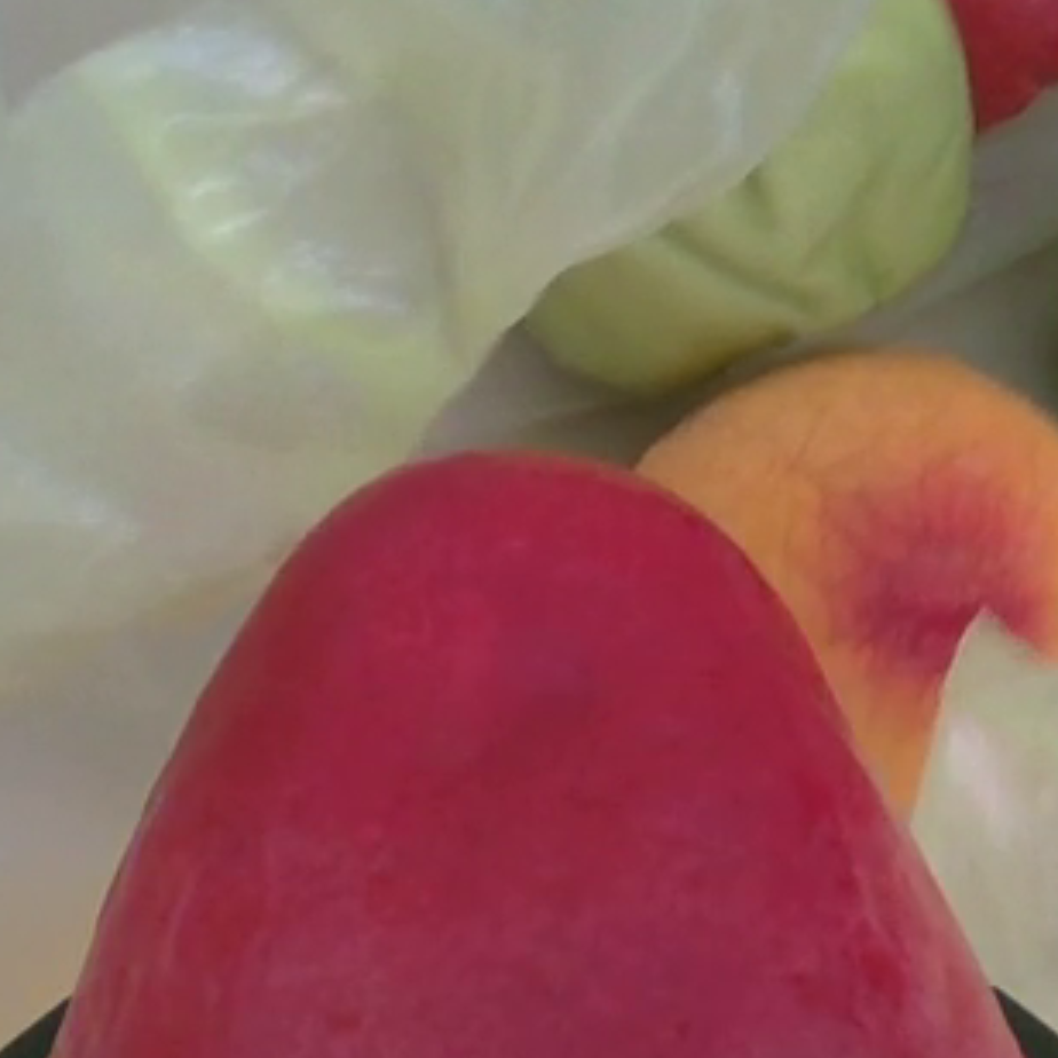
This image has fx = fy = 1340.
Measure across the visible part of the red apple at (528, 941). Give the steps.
Actual size ~ 5.2 cm
Edge pixels: (97, 941), (960, 941)
Apparent size = 960 - 97 = 863 px
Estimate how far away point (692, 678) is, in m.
0.082
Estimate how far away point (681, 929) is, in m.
0.072
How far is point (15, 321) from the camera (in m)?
0.184
